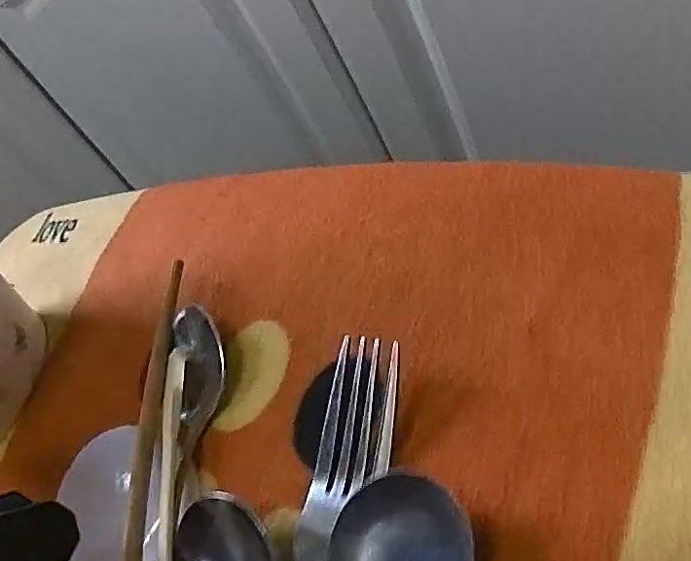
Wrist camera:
What distance separates the spot at (297, 333) from the camera in cm?
Maybe 20.3 cm.
Along the viewing direction, how far away is the spot at (402, 126) in cm?
About 59.2 cm from the camera.
Out of the spot at (169, 61) and the spot at (580, 21), which one is the farther away?
I think the spot at (169, 61).
Is the spot at (284, 303) further away from the camera than the spot at (450, 403)? (yes/no)
Yes
From this vantage point, how far off is the spot at (636, 217) in cm?
The depth is 17.6 cm.
Kindly provide the distance between the spot at (169, 61) and the spot at (636, 217). Give it in cm.
They're about 58.0 cm apart.
What's the length of the vector from the spot at (284, 303) to the spot at (297, 333) in cm?
Around 1.6 cm, point to point.
What's the straight distance from the spot at (580, 21) over to the spot at (450, 403) in cm?
Somewhere around 37.6 cm.
